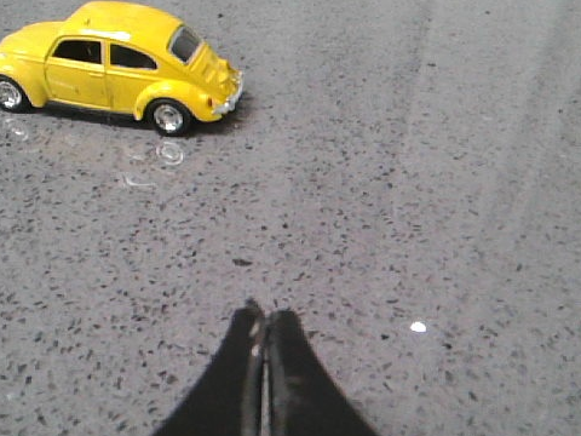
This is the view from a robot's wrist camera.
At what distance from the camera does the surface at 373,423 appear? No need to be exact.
Along the camera's viewing axis, the surface at 373,423 is 6 inches out.
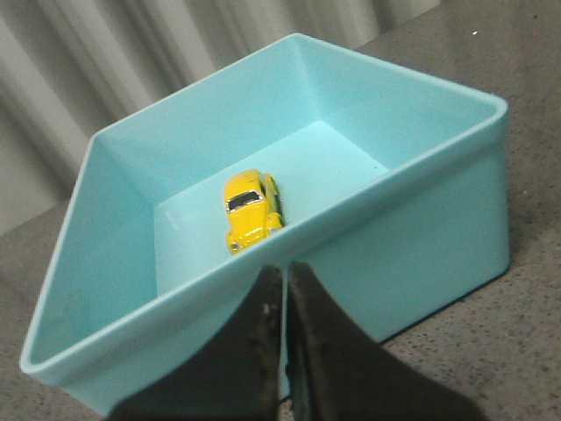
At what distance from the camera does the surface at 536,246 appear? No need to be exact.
Along the camera's viewing axis, the surface at 536,246 is 10 inches out.
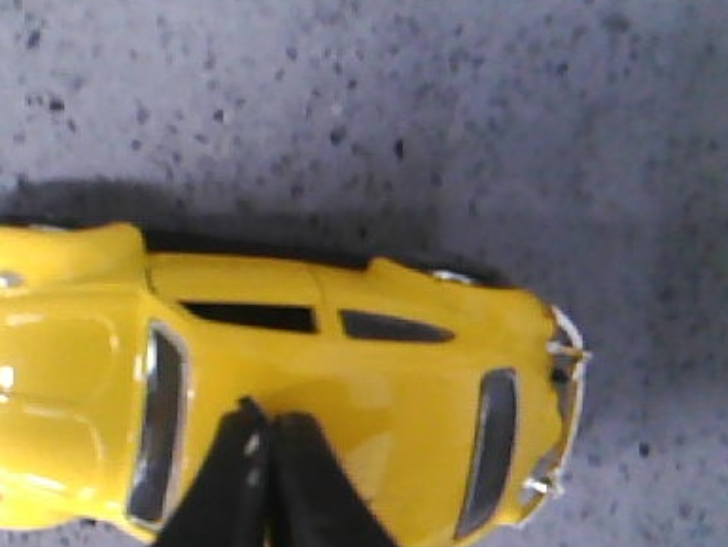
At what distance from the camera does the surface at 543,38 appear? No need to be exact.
Along the camera's viewing axis, the surface at 543,38 is 7 inches out.
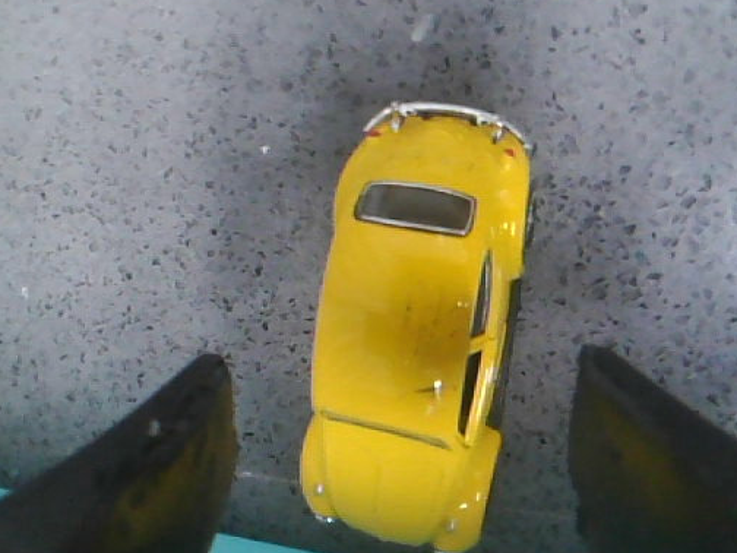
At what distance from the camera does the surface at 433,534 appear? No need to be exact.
Along the camera's viewing axis, the surface at 433,534 is 6 inches out.
